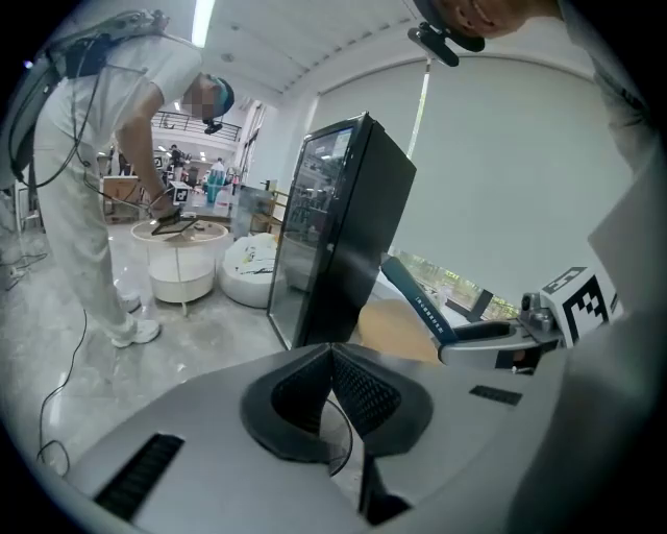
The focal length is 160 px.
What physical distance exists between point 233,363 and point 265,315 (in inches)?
14.89

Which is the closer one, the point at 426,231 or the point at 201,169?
the point at 426,231

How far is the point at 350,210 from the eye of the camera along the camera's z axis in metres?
0.477

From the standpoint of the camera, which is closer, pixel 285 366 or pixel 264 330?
pixel 285 366

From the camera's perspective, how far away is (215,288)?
100.2 centimetres

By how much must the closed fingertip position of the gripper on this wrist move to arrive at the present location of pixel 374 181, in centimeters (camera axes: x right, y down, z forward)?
(14.5, -34.5, 37.2)

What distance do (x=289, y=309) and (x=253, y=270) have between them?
52.9 cm

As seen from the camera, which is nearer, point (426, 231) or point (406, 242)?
point (426, 231)

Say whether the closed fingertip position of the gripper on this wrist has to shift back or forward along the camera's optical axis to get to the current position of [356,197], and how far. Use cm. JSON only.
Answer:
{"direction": "forward", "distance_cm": 35.8}

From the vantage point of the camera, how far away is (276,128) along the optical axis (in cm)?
230.7

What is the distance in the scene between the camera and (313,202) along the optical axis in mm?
548

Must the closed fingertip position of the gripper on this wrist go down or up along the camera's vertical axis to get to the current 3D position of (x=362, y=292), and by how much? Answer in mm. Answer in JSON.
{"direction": "down", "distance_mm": 63}

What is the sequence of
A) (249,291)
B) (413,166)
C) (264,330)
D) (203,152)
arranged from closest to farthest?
(413,166) → (264,330) → (249,291) → (203,152)

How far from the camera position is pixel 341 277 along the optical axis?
23.41 inches

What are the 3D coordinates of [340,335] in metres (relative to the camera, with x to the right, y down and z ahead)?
(0.059, 0.362, 0.813)

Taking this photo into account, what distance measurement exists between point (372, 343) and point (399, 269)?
0.265 meters

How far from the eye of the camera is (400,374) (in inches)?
2.54

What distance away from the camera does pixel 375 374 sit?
0.068 m

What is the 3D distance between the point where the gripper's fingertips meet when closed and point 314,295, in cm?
45.0

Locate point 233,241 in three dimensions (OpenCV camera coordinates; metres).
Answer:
(-1.383, -0.393, 2.074)

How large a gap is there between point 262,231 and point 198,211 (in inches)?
63.21

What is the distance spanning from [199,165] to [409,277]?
667.0cm

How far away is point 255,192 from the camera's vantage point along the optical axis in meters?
1.954

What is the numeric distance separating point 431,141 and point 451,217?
0.600 meters

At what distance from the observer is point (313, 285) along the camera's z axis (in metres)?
0.540

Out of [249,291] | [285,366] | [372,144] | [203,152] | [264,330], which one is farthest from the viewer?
[203,152]

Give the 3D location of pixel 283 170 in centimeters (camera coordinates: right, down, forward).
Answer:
(-67.4, -146.2, 208.4)
